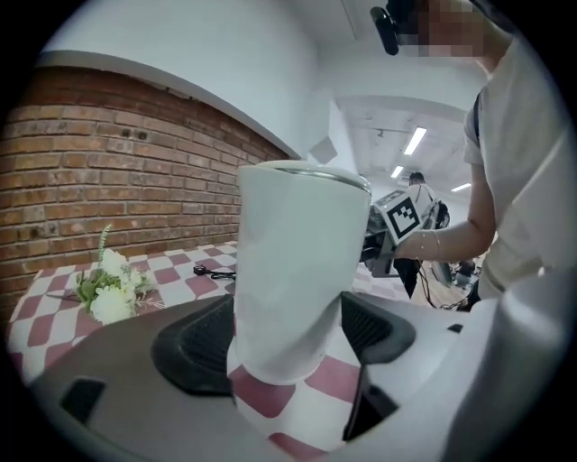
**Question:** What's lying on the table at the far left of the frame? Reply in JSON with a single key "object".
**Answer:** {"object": "white flowers with green leaves"}

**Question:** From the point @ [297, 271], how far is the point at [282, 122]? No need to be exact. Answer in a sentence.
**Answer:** The actual distance between the point @ [297, 271] and the point at [282, 122] is close to 41 inches.

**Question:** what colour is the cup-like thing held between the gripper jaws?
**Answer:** It's white.

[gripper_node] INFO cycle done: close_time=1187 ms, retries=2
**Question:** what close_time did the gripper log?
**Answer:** 1187 ms

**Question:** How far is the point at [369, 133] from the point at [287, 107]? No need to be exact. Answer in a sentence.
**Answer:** The Euclidean distance from the point at [369, 133] to the point at [287, 107] measures 112 inches.

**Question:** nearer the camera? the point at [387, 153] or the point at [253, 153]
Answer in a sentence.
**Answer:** Between the point at [387, 153] and the point at [253, 153], the one that comes first in depth is the point at [253, 153].

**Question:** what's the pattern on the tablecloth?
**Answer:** checkered, dark red and white

